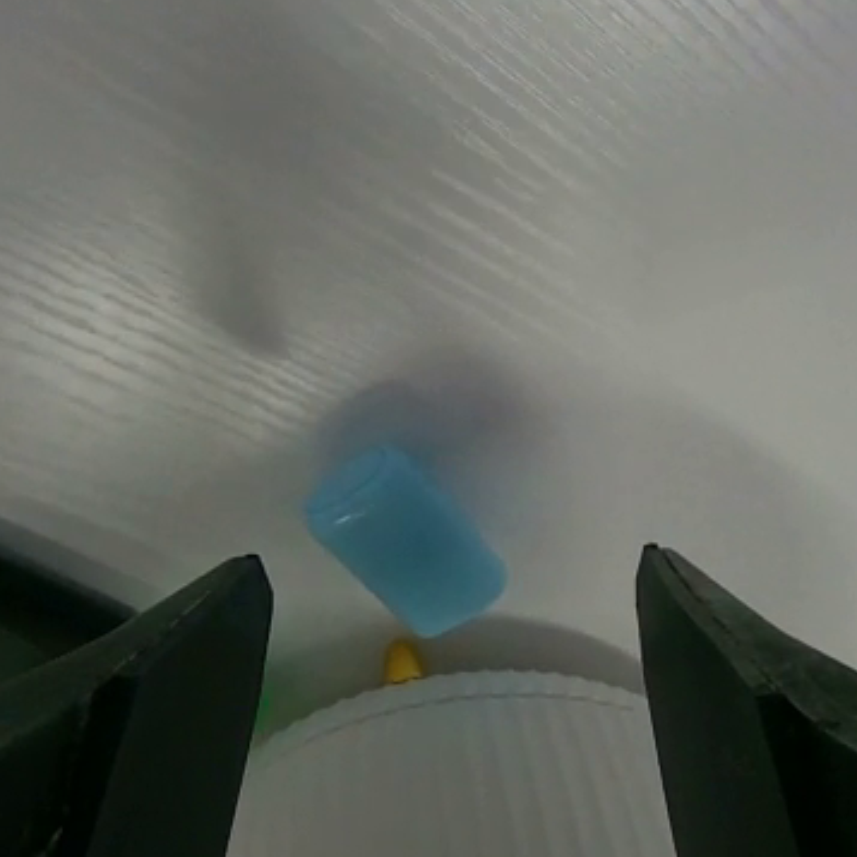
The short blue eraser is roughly 0.024 m across.
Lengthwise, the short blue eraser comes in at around 0.041 m.
